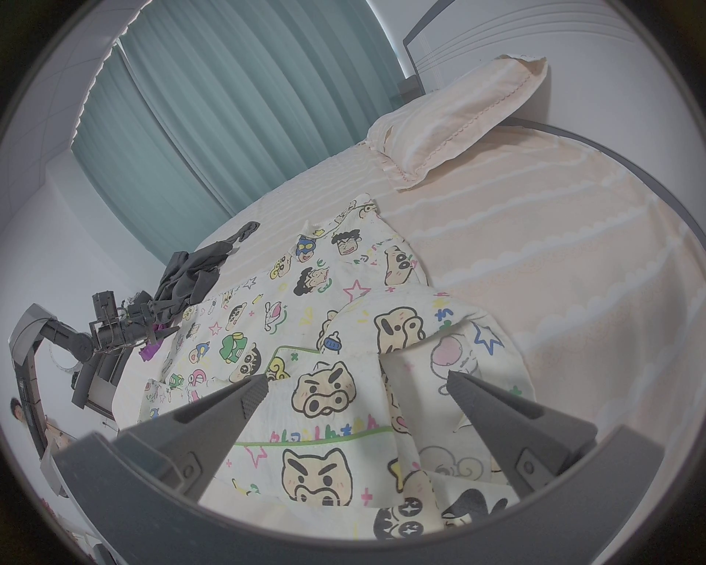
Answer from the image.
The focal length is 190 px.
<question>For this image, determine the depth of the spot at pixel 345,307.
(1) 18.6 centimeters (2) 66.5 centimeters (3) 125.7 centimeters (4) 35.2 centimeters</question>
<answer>(1) 18.6 centimeters</answer>
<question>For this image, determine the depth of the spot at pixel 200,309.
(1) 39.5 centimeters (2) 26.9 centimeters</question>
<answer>(1) 39.5 centimeters</answer>
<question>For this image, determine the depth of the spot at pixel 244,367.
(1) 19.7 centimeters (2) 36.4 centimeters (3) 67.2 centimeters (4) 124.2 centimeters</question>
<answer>(1) 19.7 centimeters</answer>
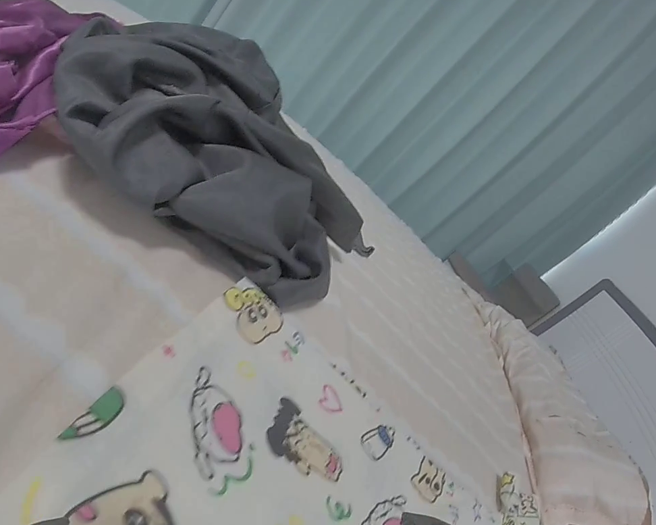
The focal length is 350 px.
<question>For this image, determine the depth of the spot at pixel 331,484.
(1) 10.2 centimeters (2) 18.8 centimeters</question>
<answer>(2) 18.8 centimeters</answer>
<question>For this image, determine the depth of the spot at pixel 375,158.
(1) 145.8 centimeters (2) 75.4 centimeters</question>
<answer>(1) 145.8 centimeters</answer>
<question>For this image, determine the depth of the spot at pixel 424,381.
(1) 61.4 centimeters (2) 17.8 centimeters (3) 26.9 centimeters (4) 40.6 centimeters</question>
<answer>(4) 40.6 centimeters</answer>
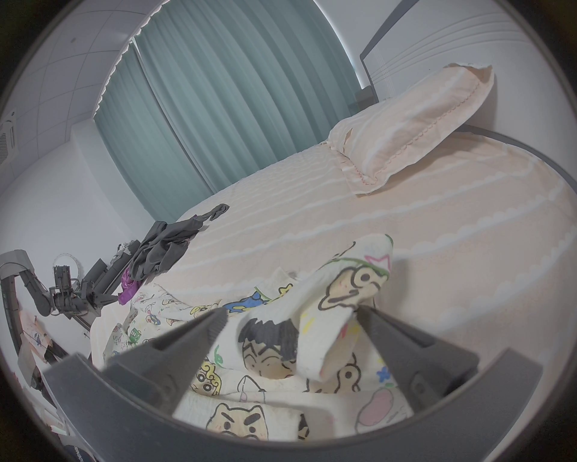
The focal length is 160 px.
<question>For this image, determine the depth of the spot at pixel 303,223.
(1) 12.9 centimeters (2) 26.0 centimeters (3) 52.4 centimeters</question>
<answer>(2) 26.0 centimeters</answer>
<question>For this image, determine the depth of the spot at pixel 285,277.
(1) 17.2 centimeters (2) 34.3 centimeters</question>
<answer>(1) 17.2 centimeters</answer>
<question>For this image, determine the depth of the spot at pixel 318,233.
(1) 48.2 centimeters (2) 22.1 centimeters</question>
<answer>(2) 22.1 centimeters</answer>
